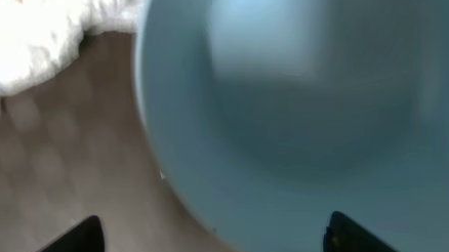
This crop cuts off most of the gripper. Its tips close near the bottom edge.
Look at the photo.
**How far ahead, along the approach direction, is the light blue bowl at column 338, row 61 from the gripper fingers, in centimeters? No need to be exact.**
6

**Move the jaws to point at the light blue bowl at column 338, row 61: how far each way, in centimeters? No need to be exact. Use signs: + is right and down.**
5, -4

